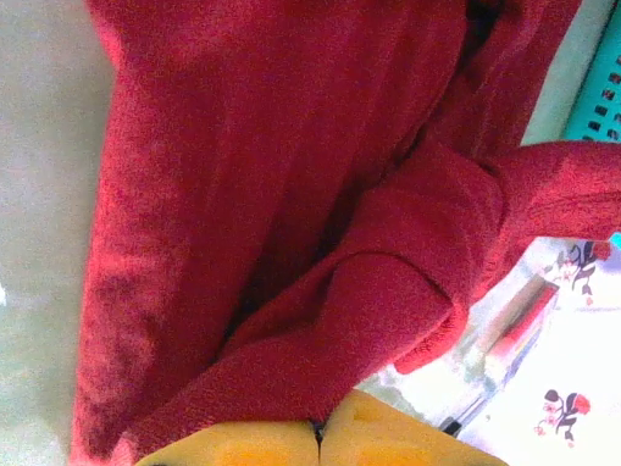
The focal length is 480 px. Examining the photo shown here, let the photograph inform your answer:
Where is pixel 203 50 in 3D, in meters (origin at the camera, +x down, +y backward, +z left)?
(-0.037, -0.099, 0.022)

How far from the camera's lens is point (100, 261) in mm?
114

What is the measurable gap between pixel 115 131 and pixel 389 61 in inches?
3.37

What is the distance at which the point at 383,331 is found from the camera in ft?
0.365

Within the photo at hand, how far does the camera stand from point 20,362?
0.120 meters

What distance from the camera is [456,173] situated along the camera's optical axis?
0.154 m

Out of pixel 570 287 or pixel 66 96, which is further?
pixel 570 287

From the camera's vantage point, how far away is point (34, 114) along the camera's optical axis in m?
0.095

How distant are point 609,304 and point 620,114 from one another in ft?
1.476

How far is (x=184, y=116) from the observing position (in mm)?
103

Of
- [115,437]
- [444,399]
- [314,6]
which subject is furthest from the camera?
[444,399]

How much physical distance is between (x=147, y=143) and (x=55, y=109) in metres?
0.019

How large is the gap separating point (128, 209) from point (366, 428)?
0.070 meters

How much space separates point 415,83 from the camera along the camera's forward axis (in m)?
0.159

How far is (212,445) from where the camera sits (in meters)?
0.069

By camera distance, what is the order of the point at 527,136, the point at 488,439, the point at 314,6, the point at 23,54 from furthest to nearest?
the point at 488,439, the point at 527,136, the point at 314,6, the point at 23,54

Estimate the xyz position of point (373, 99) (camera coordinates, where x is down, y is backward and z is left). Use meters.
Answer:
(-0.041, -0.148, -0.020)

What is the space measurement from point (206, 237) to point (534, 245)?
0.411 meters

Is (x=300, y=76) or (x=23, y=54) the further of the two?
(x=300, y=76)

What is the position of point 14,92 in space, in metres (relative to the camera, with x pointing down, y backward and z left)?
(-0.027, -0.091, 0.056)

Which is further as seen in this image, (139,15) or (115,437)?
(115,437)

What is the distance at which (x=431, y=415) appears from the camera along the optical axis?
19.37 inches
